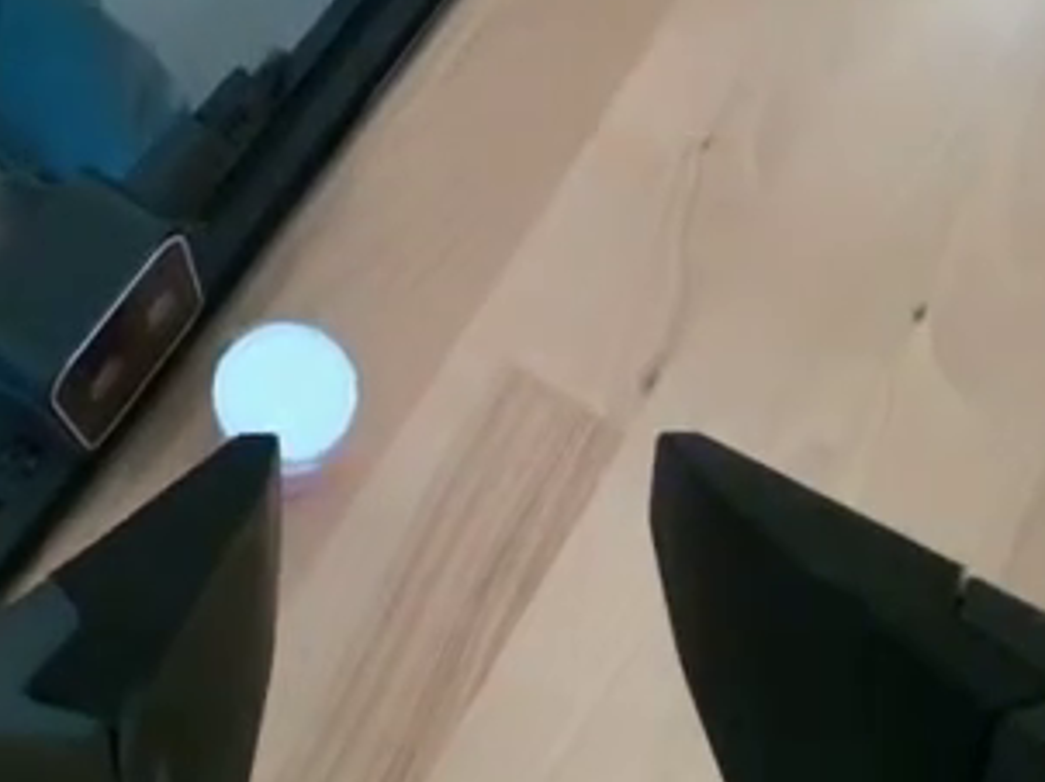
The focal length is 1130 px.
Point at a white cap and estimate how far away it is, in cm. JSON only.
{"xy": [288, 392], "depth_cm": 20.7}
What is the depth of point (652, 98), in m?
0.305
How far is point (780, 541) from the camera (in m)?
0.082
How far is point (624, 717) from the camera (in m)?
0.252
